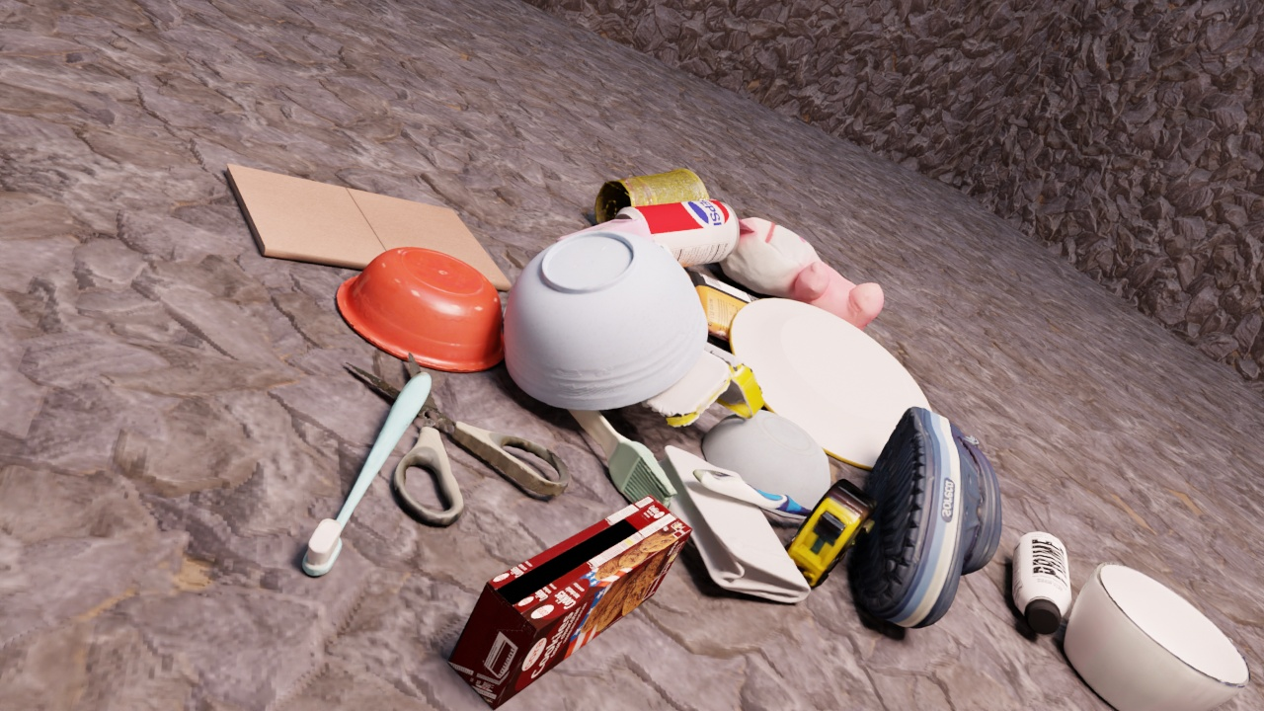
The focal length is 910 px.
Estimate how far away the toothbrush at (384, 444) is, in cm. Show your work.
Opposite edges: (424, 371), (308, 575)
Physical size parallel to the image plane ≈ 12.9 cm
Size in pixels = √((424 - 308)² + (575 - 371)²) = 235 px
Depth = focal length × physical size / size in pixels = 910 × 12.9 / 235 = 50.0 cm
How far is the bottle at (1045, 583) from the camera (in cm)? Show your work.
Opposite edges: (1041, 531), (1041, 634)
Physical size parallel to the image plane ≈ 8.0 cm
Size in pixels = 634 - 531 = 103 px
Depth = focal length × physical size / size in pixels = 910 × 8.0 / 103 = 70.7 cm
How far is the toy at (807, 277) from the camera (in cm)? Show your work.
Opposite edges: (737, 241), (880, 312)
Physical size parallel to the image plane ≈ 19.0 cm
Size in pixels = √((880 - 737)² + (312 - 241)²) = 160 px
Depth = focal length × physical size / size in pixels = 910 × 19.0 / 160 = 108.1 cm
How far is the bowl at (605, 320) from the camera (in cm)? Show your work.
Opposite edges: (503, 322), (706, 322)
Physical size parallel to the image plane ≈ 14.4 cm
Size in pixels = 706 - 503 = 203 px
Depth = focal length × physical size / size in pixels = 910 × 14.4 / 203 = 64.6 cm
